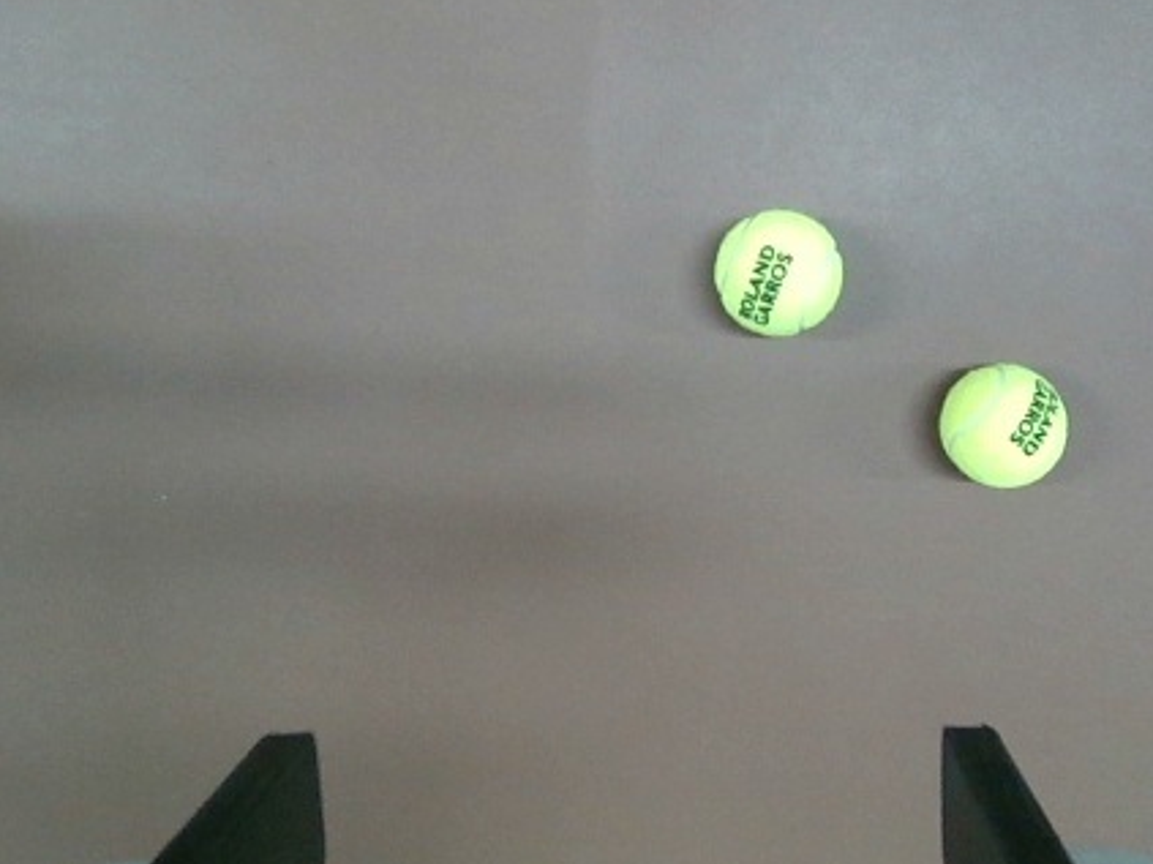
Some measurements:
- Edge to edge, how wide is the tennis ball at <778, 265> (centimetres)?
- around 6.6 cm
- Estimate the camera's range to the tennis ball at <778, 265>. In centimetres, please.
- around 54.3 cm
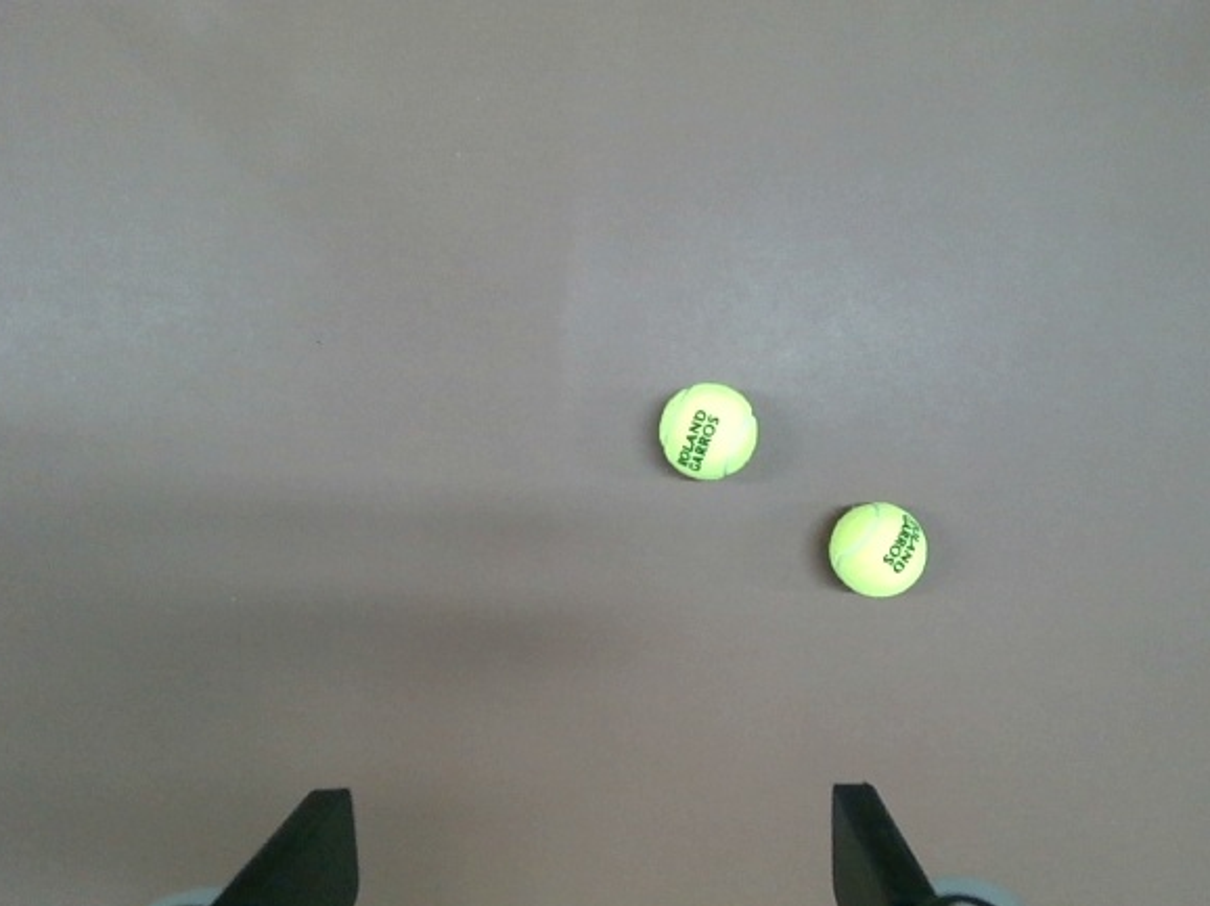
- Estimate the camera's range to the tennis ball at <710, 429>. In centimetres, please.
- around 54.6 cm
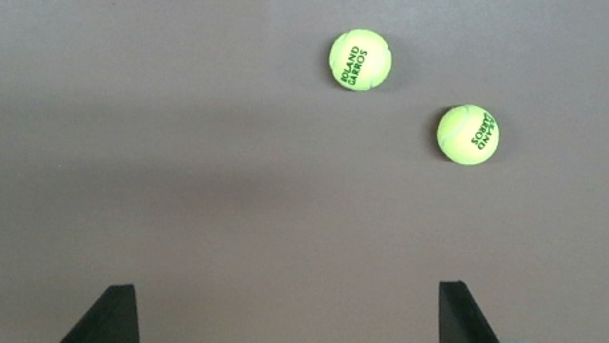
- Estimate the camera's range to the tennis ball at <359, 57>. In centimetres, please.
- around 54.5 cm
